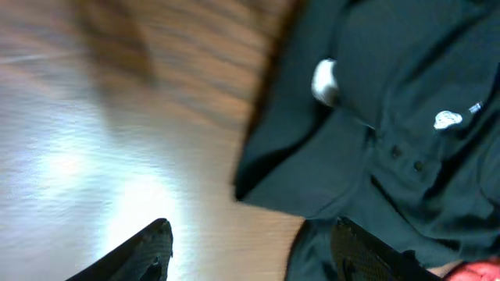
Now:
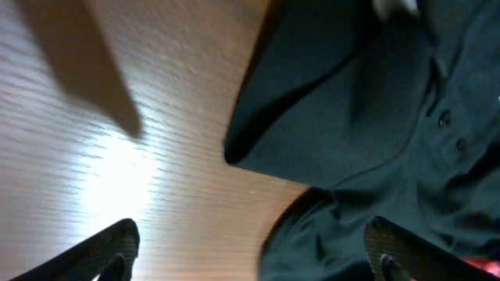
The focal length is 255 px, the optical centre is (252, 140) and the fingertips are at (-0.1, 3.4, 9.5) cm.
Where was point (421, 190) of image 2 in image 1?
[401, 204]
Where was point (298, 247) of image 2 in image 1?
[311, 274]
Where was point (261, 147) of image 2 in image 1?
[261, 187]
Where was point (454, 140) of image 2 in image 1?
[411, 164]
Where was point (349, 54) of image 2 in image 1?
[313, 127]
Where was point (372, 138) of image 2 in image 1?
[337, 176]
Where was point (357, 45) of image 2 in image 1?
[317, 121]
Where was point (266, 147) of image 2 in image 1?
[266, 187]
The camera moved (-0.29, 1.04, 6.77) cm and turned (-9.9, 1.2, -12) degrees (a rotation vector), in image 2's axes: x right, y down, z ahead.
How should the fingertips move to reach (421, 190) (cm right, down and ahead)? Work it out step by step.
In image 1: (401, 204)
Lens distortion: small
With the camera's turn undone = (401, 204) rotated by (9.9, -1.2, 12) degrees = (377, 186)
Disparity in x = 377 - 421 = -44 px
Pixels from centre = 377 - 252 = 125 px
Depth = (focal length * move right - pixels from centre * move ahead) / disparity = (255 * (-0.29) - 125 * 6.77) / (-44) = (-73.95 - 846.25) / (-44) = -920.2 / (-44) = 20.9 cm
Right of the camera: about 14.1 cm
Down from the camera: about 4.1 cm
From the fingertips = (right, down, depth) - fingertips = (14.1, 4.1, 20.9) - (-0.1, 3.4, 9.5) = (14.2, 0.7, 11.4) cm
Would the fingertips close on that exact spot? no
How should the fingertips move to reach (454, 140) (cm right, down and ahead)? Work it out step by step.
In image 1: (411, 164)
Lens distortion: small
With the camera's turn undone = (411, 164) rotated by (9.9, -1.2, 12) degrees = (398, 151)
Disparity in x = 398 - 454 = -56 px
Pixels from centre = 398 - 252 = 146 px
Depth = (focal length * move right - pixels from centre * move ahead) / disparity = (255 * (-0.29) - 146 * 6.77) / (-56) = (-73.95 - 988.42) / (-56) = -1062.37 / (-56) = 19.0 cm
Right of the camera: about 15.3 cm
Down from the camera: about 0.0 cm
From the fingertips = (right, down, depth) - fingertips = (15.3, 0.0, 19.0) - (-0.1, 3.4, 9.5) = (15.4, -3.4, 9.5) cm
Would the fingertips close on that exact spot? no
